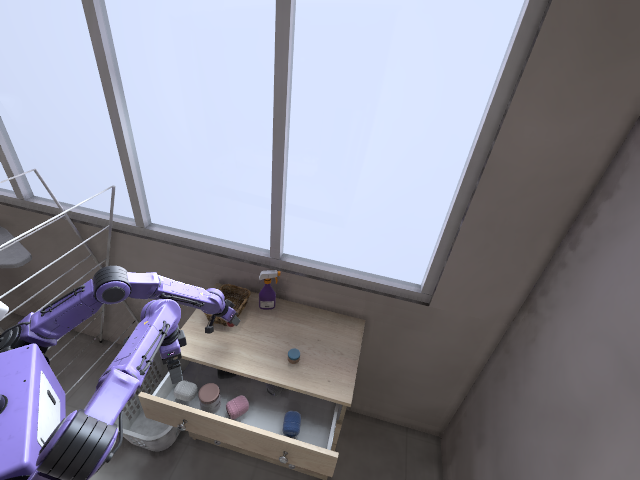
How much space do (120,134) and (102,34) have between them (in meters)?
0.37

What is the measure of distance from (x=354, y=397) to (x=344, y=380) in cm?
76.3

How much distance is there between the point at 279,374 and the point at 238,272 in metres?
0.56

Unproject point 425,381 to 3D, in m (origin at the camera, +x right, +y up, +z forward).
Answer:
(0.567, -0.761, 1.799)

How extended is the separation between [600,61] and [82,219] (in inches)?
88.45

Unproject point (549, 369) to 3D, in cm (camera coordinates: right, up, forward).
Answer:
(77.3, -43.6, 112.7)

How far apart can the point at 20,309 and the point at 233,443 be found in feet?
7.07

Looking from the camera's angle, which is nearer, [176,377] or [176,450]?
[176,377]

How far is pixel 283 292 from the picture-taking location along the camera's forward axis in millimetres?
1693

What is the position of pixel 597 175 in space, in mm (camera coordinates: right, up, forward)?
(894, 208, 1079)

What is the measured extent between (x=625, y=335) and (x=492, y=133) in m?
0.68

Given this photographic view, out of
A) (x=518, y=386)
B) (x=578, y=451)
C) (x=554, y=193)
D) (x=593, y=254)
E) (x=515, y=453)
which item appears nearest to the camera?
(x=578, y=451)

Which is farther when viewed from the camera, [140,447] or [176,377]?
[140,447]

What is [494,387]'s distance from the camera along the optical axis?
4.877 ft

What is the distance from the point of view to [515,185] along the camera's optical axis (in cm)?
115.4

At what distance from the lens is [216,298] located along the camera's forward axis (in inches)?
47.33

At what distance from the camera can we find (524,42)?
96.1 cm

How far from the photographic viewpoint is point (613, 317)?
0.90 metres

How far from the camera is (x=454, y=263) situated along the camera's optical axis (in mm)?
1373

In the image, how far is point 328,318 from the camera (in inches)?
64.60

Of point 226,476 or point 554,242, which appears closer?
point 554,242

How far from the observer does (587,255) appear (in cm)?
106.2

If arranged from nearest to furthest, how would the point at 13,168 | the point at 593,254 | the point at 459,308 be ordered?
the point at 593,254 < the point at 459,308 < the point at 13,168
